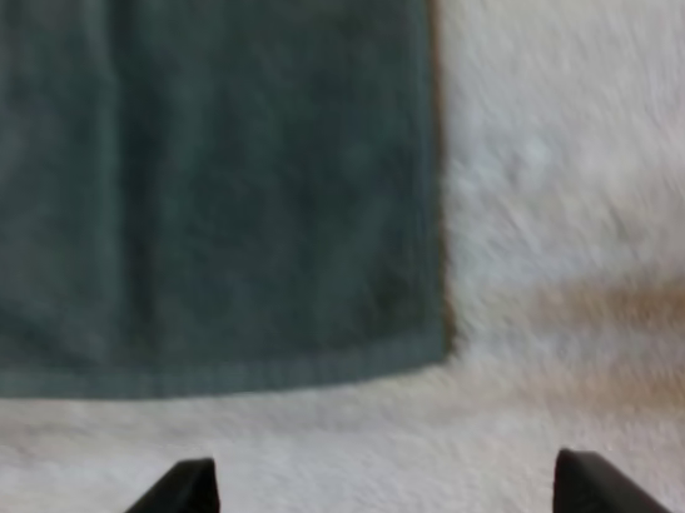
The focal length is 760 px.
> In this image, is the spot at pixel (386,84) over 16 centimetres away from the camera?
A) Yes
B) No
A)
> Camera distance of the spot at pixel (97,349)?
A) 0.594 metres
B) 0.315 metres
B)
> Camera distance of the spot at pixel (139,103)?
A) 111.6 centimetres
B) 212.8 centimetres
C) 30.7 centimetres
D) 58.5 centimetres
C)
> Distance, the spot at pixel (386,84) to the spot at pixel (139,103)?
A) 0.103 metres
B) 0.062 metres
A)
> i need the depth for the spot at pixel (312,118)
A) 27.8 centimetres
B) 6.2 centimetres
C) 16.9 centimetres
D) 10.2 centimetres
A)
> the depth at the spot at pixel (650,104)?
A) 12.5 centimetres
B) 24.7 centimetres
B)
